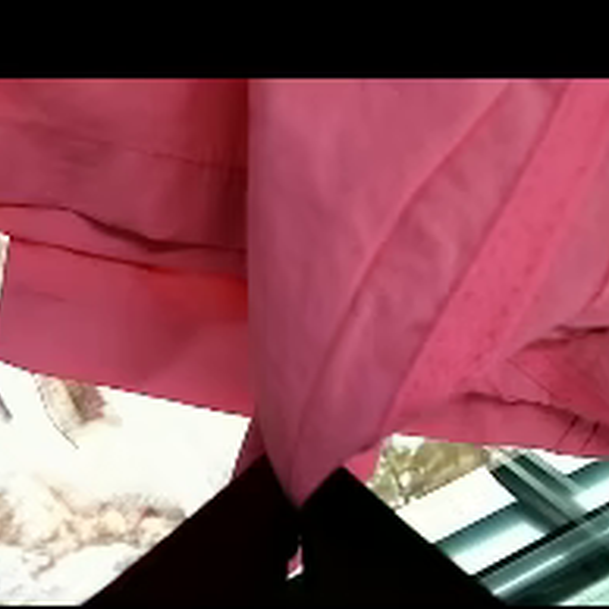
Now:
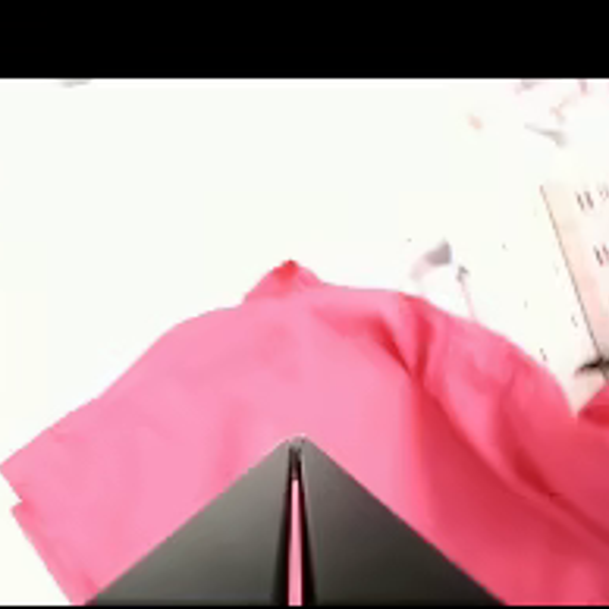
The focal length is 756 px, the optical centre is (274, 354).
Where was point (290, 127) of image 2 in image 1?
out of view
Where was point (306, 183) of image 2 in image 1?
out of view
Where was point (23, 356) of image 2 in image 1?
out of view
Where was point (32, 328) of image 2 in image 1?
out of view
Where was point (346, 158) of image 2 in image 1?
out of view
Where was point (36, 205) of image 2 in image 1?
out of view
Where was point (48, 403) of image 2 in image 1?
out of view
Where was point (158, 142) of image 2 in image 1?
out of view
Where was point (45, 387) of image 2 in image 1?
out of view
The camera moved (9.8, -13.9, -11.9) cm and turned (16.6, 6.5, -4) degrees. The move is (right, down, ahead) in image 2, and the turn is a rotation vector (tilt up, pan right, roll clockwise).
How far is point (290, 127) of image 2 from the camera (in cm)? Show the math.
In image 1: out of view, so can't triangulate
Depth ≈ 38.5 cm
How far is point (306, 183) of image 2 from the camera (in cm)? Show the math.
In image 1: out of view, so can't triangulate
Depth ≈ 38.6 cm
